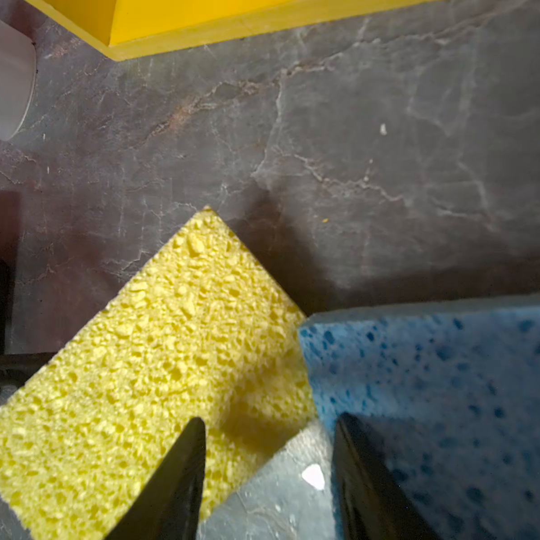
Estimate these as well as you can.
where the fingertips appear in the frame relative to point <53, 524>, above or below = above
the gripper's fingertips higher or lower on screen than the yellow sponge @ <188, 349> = lower
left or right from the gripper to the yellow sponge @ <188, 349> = left
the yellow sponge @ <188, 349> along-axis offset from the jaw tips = 20 mm
